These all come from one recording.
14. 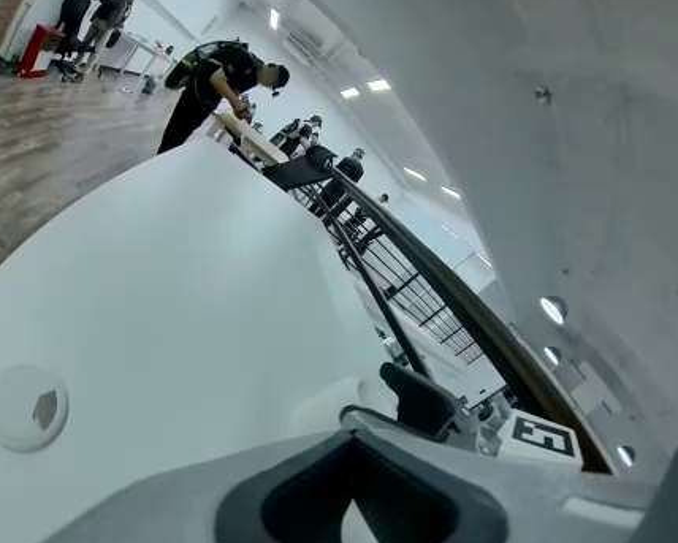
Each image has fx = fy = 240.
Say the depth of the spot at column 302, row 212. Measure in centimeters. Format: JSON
{"answer_cm": 96.6}
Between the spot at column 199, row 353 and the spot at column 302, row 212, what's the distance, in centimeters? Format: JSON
{"answer_cm": 82.8}
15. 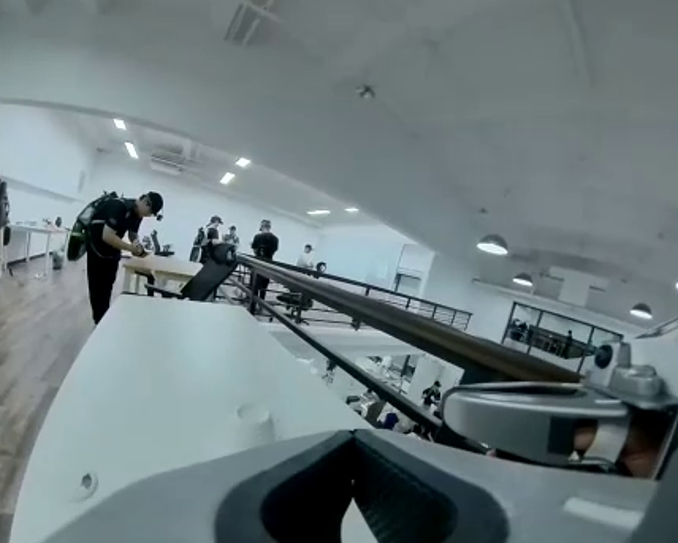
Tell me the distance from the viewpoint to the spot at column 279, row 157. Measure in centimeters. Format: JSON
{"answer_cm": 303.4}
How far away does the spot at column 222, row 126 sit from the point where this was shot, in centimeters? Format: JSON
{"answer_cm": 251.1}
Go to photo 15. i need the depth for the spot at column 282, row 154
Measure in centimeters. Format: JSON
{"answer_cm": 303.0}
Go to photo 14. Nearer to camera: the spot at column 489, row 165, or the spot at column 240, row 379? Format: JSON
{"answer": "spot at column 240, row 379"}
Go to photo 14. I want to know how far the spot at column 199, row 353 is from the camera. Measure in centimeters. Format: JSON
{"answer_cm": 19.9}
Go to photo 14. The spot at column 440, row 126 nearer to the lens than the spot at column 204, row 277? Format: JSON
{"answer": false}
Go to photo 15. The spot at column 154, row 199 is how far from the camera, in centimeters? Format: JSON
{"answer_cm": 206.8}
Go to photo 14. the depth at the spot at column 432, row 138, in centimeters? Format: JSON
{"answer_cm": 288.3}
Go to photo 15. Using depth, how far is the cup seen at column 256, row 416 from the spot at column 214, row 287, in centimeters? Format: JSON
{"answer_cm": 157.6}
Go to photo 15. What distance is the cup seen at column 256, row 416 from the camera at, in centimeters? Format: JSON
{"answer_cm": 27.7}
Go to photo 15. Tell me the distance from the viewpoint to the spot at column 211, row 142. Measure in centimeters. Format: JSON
{"answer_cm": 252.0}
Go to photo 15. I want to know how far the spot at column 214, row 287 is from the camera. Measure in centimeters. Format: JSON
{"answer_cm": 163.9}
